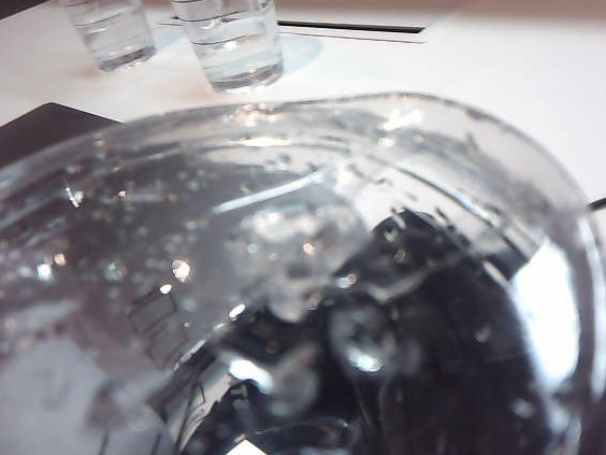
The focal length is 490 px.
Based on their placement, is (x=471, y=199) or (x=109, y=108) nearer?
(x=471, y=199)

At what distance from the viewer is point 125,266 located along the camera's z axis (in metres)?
0.223

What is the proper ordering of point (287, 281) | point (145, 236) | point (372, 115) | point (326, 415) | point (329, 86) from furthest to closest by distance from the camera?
point (329, 86) → point (372, 115) → point (145, 236) → point (287, 281) → point (326, 415)

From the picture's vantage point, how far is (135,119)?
0.370 metres

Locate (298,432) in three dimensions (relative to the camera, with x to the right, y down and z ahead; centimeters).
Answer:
(-0.1, 6.1, 14.8)

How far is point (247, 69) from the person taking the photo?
386 mm

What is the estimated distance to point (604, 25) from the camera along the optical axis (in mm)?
346

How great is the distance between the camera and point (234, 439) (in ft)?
0.493

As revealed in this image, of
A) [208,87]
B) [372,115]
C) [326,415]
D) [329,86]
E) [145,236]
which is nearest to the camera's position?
[326,415]

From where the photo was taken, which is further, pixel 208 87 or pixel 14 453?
pixel 208 87

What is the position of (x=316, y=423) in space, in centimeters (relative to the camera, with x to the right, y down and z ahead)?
(0.4, 5.9, 14.9)

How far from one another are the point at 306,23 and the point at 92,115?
0.802 ft

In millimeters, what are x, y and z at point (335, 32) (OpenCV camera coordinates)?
(31, -186, 464)

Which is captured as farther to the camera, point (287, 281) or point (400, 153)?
point (400, 153)

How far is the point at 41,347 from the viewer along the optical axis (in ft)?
0.630

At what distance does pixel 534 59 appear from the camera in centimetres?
33.0

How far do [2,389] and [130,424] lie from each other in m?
0.052

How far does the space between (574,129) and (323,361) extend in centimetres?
19.3

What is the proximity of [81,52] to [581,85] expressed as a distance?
0.572 m

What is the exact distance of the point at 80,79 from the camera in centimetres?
53.3

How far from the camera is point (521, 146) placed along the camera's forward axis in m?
0.255

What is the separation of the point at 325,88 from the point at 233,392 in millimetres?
265

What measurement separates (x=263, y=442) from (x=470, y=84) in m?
0.269
